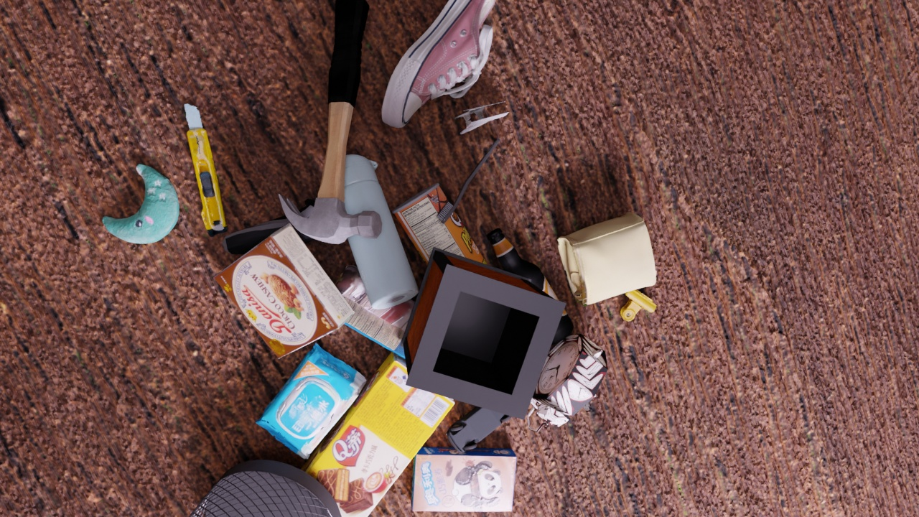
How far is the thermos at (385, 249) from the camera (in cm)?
87.2
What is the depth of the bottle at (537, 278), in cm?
94.4
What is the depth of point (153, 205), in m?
0.860
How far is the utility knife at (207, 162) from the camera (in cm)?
88.9
